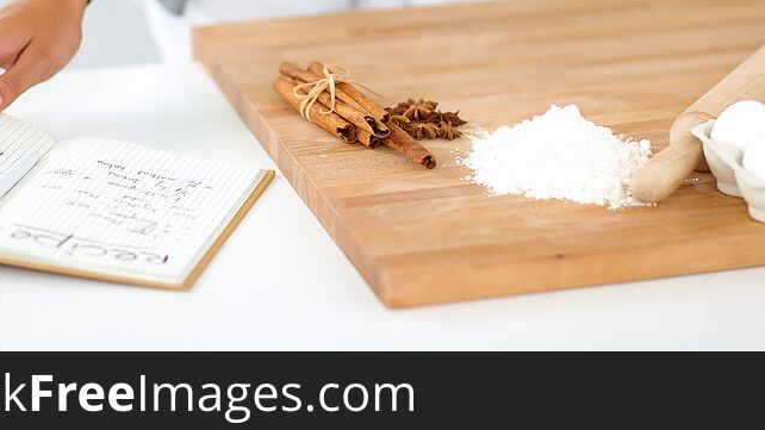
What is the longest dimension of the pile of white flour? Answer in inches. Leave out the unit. 4.3
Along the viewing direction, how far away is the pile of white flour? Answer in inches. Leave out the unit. 43.0
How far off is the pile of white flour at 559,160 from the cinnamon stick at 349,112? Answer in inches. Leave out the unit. 6.1
